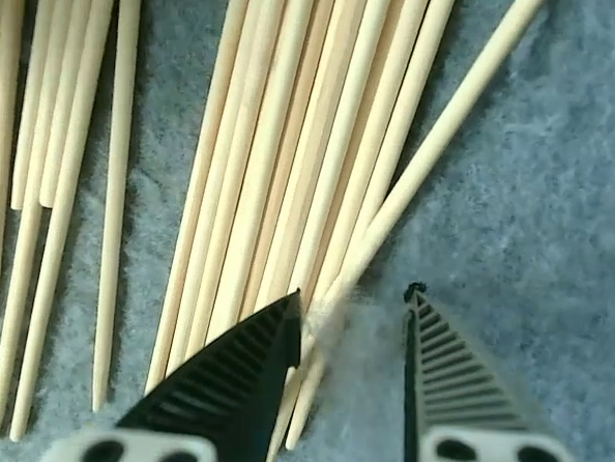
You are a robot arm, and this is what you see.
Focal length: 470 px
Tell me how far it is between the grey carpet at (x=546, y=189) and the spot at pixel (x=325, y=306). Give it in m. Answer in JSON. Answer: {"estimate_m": 0.071}
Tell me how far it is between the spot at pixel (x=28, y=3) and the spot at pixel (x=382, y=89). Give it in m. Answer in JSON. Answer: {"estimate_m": 0.112}
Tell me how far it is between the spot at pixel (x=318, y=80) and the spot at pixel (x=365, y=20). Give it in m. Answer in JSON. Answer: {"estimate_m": 0.019}
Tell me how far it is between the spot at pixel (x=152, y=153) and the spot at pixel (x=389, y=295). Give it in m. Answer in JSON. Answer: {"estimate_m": 0.086}
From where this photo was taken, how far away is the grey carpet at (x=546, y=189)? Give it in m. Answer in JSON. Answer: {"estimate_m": 0.123}
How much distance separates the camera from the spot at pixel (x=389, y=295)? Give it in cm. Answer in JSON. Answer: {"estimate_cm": 14.2}
